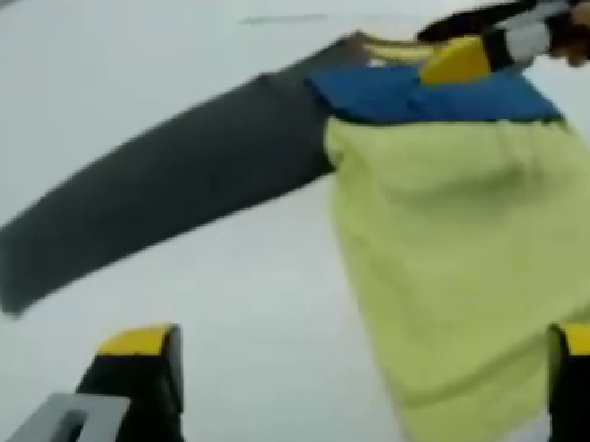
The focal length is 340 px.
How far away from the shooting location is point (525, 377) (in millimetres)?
172

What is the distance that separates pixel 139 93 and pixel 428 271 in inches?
12.97

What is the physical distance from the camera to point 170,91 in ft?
1.057

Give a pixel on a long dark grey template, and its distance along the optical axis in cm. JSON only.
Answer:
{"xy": [159, 186], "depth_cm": 25.4}

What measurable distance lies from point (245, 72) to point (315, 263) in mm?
232

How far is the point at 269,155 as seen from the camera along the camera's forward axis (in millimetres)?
274

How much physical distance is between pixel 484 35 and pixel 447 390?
22.5cm

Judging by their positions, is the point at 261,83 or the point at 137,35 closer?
the point at 261,83

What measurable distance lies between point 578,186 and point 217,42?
18.13 inches

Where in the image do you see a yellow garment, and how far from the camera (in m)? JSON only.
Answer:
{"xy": [477, 242], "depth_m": 0.229}

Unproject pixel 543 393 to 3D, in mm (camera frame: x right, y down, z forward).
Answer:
(161, 127, 164)

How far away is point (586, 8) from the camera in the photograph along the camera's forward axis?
0.145 meters

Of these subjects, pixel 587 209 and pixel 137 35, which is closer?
pixel 587 209

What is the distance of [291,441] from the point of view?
163 mm

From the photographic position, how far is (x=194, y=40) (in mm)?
382

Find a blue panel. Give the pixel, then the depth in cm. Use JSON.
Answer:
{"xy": [430, 97], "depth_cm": 31.9}

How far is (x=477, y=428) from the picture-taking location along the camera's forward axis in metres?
0.158

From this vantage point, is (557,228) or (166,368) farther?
(557,228)

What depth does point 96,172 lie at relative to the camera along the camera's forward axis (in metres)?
0.261

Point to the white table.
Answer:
(80,37)

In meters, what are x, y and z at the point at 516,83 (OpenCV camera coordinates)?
(0.284, -0.179, 0.345)
